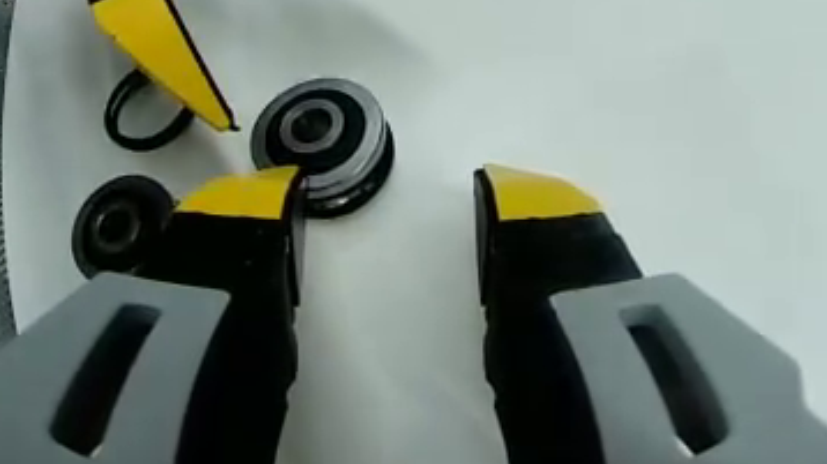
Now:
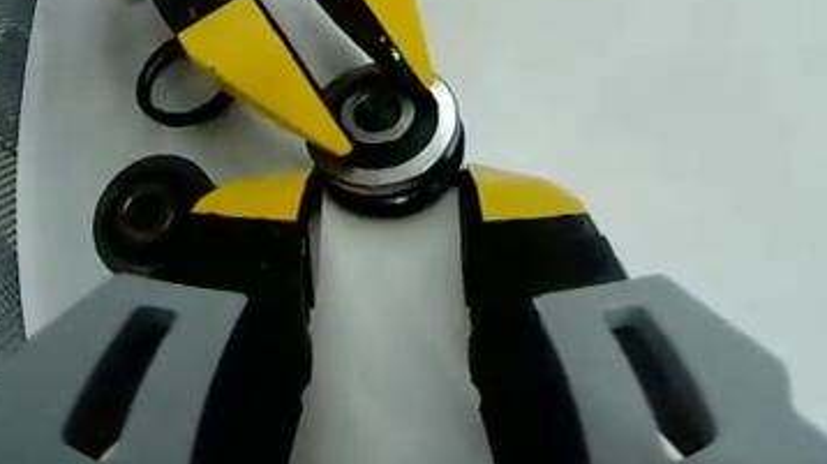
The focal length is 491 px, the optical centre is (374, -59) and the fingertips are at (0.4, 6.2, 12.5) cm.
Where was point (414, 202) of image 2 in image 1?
[353, 203]
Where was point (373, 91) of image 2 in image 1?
[311, 105]
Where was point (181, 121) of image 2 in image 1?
[145, 145]
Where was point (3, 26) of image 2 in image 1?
out of view
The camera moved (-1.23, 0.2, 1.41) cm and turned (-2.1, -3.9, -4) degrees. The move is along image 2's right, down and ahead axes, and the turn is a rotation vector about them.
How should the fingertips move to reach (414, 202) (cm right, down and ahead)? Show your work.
Same point in image 1: (353, 203)
Lens distortion: too large to triangulate
Depth by eye ≈ 11.4 cm
Right of the camera ≈ 1.1 cm
Down from the camera ≈ 6.8 cm
From the fingertips = (right, down, depth) − fingertips = (1.1, 6.8, 11.4) − (0.4, 6.2, 12.5) = (0.7, 0.6, -1.1) cm
Would the fingertips close on that exact spot? yes
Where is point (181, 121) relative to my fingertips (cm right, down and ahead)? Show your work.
Same point in image 1: (145, 145)
Lens distortion: too large to triangulate
Depth by eye ≈ 15.5 cm
Right of the camera ≈ -6.8 cm
Down from the camera ≈ 6.3 cm
From the fingertips = (right, down, depth) − fingertips = (-6.8, 6.3, 15.5) − (0.4, 6.2, 12.5) = (-7.2, 0.1, 3.0) cm
Would the fingertips close on that exact spot? no
